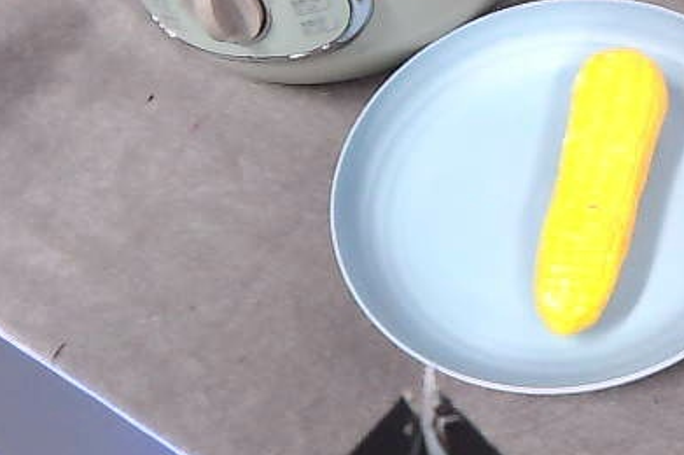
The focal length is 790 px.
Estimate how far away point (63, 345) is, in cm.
39.4
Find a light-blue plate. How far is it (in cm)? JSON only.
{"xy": [448, 167], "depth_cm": 38.2}
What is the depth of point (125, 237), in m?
0.418
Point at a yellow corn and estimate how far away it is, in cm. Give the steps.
Position in the image: (618, 98)
Endpoints: (558, 183), (638, 200)
Size in pixels = sqrt((638 - 558)^2 + (200 - 183)^2) = 82 px
Actual size: about 3.3 cm
Distance from the camera = focal length * actual size / size in pixels = 790 * 3.3 / 82 = 31.8 cm
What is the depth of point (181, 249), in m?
0.405
